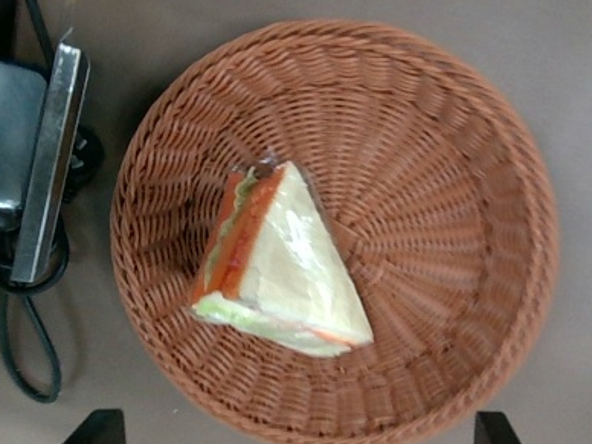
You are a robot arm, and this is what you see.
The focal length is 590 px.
1. Estimate the distance from the camera to point <305, 14>. [cm]
40.7cm
2. In the actual world, point <557, 409> is how far from point <156, 189>? [cm]
34.2cm
3. Next, the distance between point <463, 177> and point <470, 371>. [cm]
13.4cm
4. If I'm looking through this camera, how far away is point <156, 189>? [cm]
41.2cm
5. Is point <563, 136> at less than 20cm from the camera?
No
6. Please tell me the depth of point <470, 371> as seen from the camera. [cm]
39.6cm
